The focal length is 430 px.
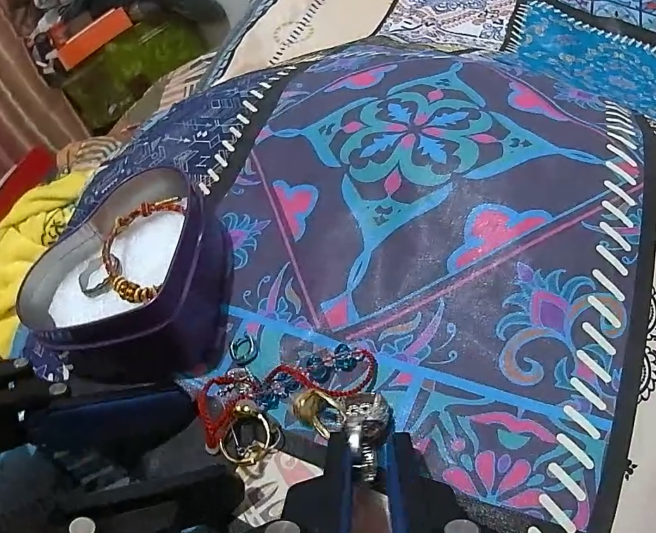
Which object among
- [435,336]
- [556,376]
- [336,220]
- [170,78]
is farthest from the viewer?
[170,78]

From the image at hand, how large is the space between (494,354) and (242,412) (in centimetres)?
8.6

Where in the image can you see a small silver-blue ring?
(242, 354)

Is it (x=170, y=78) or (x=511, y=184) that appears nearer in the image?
(x=511, y=184)

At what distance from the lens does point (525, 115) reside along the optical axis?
17.8 cm

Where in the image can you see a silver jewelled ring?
(366, 421)

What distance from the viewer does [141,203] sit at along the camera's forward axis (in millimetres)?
201

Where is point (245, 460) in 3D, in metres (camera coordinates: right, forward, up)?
(-0.027, 0.128, -0.061)

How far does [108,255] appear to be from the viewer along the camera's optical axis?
170mm

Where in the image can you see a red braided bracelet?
(122, 270)

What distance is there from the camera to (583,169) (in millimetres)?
149

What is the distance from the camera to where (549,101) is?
185 millimetres

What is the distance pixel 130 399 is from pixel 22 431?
4.1 cm

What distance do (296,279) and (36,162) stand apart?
50.01 inches

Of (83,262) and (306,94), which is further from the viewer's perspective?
(306,94)

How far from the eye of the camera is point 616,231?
5.29 inches

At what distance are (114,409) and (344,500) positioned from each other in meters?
0.087

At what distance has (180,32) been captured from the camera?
1.504 metres

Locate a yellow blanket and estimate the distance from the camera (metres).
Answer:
[21,241], 0.466 metres

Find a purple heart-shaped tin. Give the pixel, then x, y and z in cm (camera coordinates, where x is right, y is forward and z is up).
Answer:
(206, 303), at (-4.6, 16.0, -1.3)

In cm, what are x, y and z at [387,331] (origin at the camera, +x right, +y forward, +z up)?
(2.0, 14.6, -2.2)

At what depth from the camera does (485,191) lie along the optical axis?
0.520 ft
